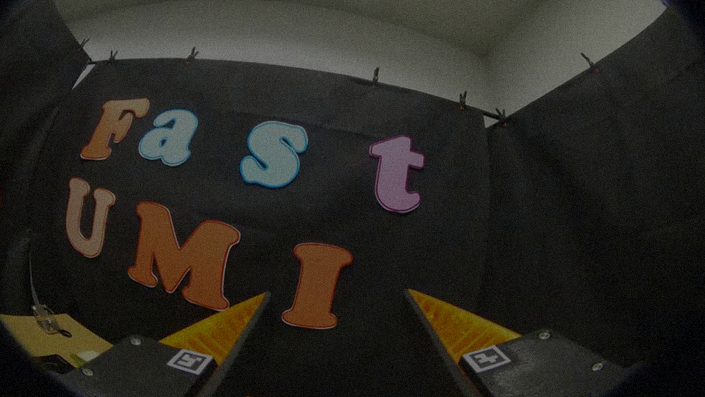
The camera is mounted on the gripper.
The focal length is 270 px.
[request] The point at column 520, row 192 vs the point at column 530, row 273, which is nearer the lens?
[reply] The point at column 530, row 273.
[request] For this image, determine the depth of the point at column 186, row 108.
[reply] Roughly 83.2 cm.
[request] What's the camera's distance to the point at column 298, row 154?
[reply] Roughly 82.6 cm.
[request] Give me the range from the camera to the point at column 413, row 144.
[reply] Roughly 90.1 cm.
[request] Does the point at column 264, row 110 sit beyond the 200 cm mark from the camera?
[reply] No.
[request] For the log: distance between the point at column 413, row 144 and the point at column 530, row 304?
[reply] Roughly 70.6 cm.
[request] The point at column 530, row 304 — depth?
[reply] Roughly 61.0 cm.
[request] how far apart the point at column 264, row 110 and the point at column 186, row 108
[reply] Roughly 32.0 cm.
